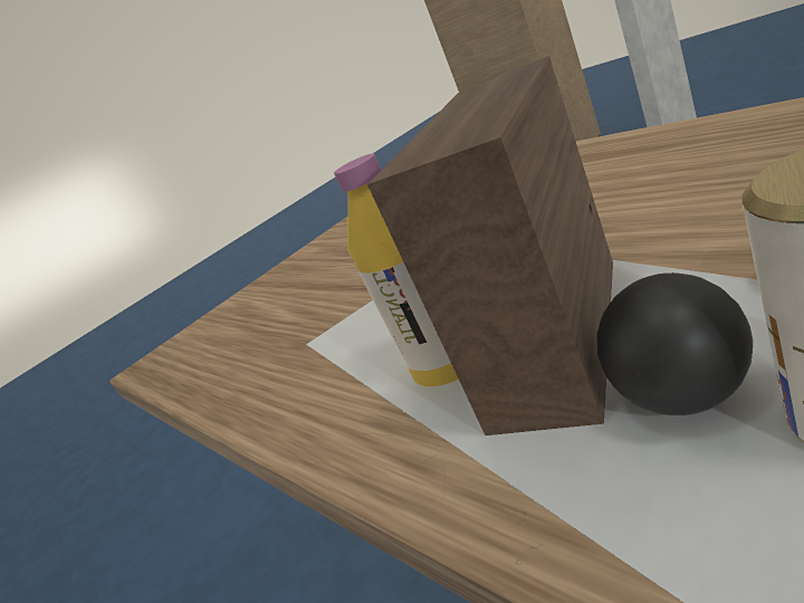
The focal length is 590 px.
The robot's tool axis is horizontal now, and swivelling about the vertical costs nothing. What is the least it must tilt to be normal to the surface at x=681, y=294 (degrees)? 67
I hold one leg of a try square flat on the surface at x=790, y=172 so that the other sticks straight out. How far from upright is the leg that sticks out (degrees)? 0
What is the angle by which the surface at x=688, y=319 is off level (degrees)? 43
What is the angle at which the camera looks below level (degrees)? 23
